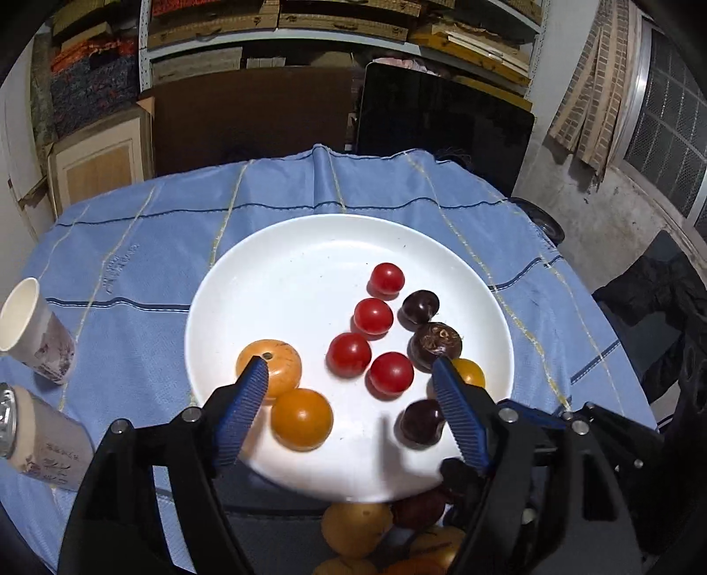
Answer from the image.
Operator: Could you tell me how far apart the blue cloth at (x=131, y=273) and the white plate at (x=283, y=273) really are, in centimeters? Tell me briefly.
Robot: From the blue cloth at (x=131, y=273) to the white plate at (x=283, y=273) it is 18.2 centimetres.
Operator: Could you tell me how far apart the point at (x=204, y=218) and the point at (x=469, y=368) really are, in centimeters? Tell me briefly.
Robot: From the point at (x=204, y=218) to the point at (x=469, y=368) it is 33.7 centimetres.
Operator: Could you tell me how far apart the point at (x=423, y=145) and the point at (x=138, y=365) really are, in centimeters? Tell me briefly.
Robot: From the point at (x=423, y=145) to the point at (x=138, y=365) it is 124.8 centimetres.
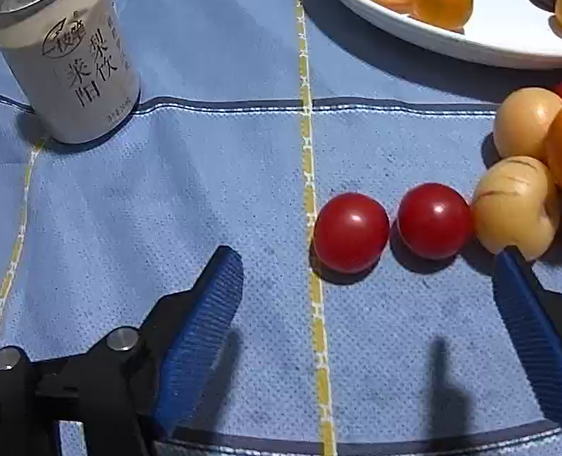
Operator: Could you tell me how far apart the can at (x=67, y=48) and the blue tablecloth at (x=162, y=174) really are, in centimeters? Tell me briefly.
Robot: From the can at (x=67, y=48) to the blue tablecloth at (x=162, y=174) it is 7.8 centimetres.
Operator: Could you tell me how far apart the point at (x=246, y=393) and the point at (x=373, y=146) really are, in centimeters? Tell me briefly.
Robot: From the point at (x=246, y=393) to the point at (x=373, y=146) it is 12.8 centimetres.
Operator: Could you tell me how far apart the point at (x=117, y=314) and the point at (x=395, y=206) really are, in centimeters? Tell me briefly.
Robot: From the point at (x=117, y=314) to the point at (x=395, y=206) it is 13.3 centimetres.
